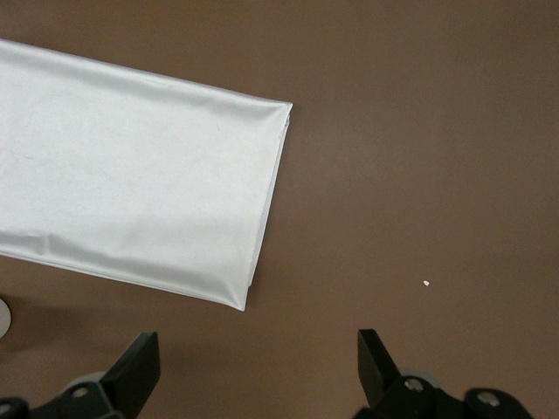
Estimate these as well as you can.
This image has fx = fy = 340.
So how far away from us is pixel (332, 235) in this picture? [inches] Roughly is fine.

Somewhere near 23 in.

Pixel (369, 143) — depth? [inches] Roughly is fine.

It's 22 in away.

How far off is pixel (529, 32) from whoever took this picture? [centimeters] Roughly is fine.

It's about 55 cm away.

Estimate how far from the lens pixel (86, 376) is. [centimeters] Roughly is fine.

It's about 59 cm away.

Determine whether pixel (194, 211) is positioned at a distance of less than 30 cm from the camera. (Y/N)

N

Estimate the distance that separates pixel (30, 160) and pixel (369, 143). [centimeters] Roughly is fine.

57 cm

